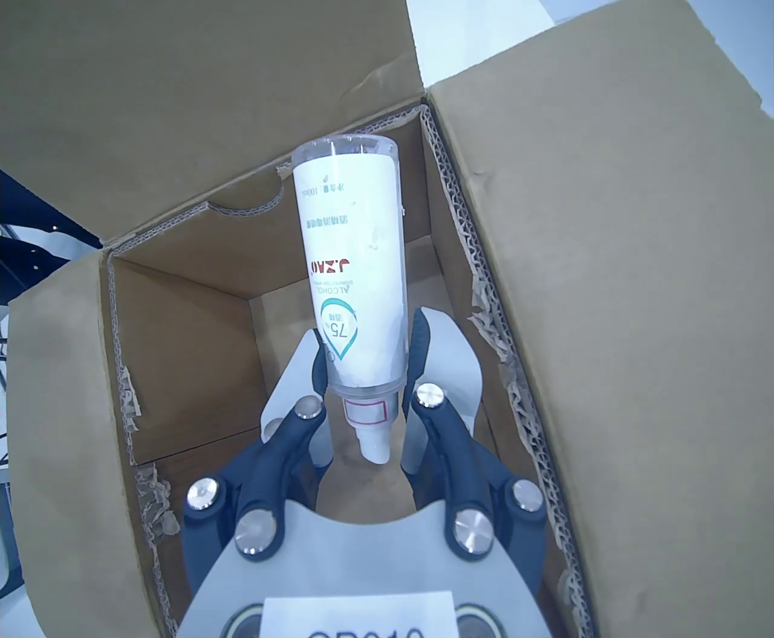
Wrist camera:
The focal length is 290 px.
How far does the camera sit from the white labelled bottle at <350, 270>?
9.4 centimeters
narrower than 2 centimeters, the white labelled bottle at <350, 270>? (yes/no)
no
